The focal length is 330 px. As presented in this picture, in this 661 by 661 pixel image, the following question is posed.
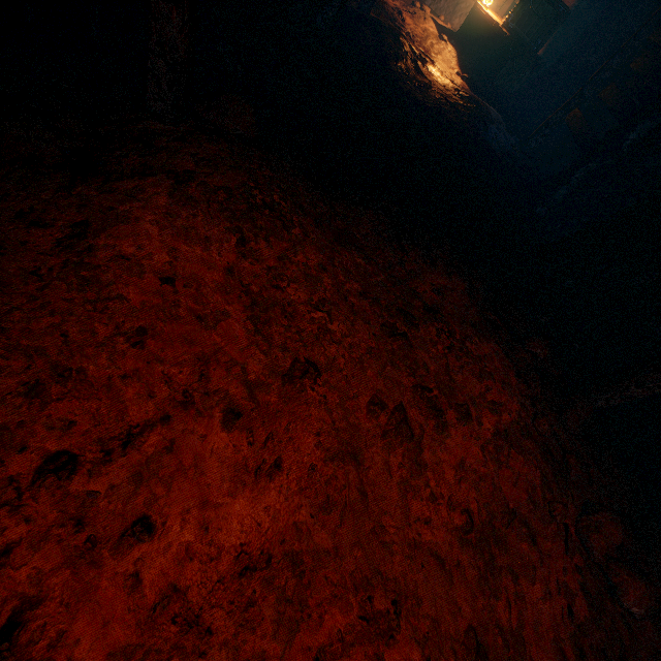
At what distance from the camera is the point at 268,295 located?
201 centimetres

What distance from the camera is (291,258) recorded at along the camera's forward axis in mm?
2209

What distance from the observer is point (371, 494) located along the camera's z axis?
1814mm

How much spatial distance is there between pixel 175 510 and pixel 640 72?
26.4ft

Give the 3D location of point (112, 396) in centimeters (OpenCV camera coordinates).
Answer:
(-98, 29, 148)

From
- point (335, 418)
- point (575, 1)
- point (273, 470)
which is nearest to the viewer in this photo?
point (273, 470)

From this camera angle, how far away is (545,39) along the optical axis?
333 inches

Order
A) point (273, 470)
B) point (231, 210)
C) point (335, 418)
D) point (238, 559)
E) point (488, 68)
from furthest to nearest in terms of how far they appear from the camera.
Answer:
point (488, 68)
point (231, 210)
point (335, 418)
point (273, 470)
point (238, 559)

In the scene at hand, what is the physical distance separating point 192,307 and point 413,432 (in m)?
1.52

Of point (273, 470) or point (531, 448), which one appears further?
point (531, 448)

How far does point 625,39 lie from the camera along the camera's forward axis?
6762 mm

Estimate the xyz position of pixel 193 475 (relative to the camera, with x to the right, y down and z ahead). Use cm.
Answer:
(-61, 65, 148)

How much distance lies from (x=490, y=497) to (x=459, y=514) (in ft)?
0.97

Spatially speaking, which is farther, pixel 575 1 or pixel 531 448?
pixel 575 1

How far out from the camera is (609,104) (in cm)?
533

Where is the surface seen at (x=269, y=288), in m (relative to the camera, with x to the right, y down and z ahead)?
(-0.38, -0.26, 2.04)

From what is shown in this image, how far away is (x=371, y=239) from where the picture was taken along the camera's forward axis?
2.84 meters

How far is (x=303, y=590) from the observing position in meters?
1.45

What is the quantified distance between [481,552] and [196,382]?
76.3 inches

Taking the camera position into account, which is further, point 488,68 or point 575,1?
point 575,1

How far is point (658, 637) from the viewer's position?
220 cm

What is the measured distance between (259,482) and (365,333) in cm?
115

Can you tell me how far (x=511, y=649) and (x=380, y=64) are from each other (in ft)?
22.3
